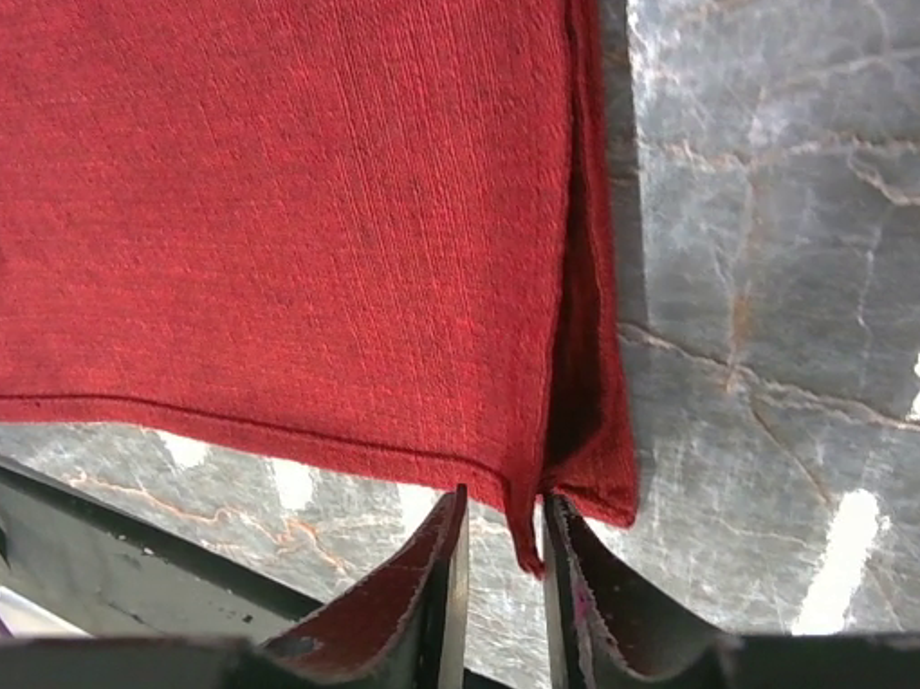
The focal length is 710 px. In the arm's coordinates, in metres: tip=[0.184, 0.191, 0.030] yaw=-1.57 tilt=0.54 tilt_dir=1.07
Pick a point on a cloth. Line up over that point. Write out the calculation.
Cloth: pixel (287, 217)
Spot straight below the gripper: (531, 473)
Error right in the picture: about -0.062 m
Error up in the picture: about 0.048 m
Picture right, in the arm's axes = (cos(yaw), sin(yaw)) = (cos(-1.57), sin(-1.57)) = (0.001, -1.000)
Picture up, in the arm's axes = (-sin(yaw), cos(yaw)) = (1.000, 0.001)
Move = error right * picture right + error up * picture up = -0.062 * (0.001, -1.000) + 0.048 * (1.000, 0.001) = (0.048, 0.062) m
Goal = tip + move = (0.184, 0.191) + (0.048, 0.062) = (0.232, 0.253) m
Length of the move = sqrt(0.048^2 + 0.062^2) = 0.078 m
Lined up already (within 0.02 m)? 0.078 >= 0.02, so no
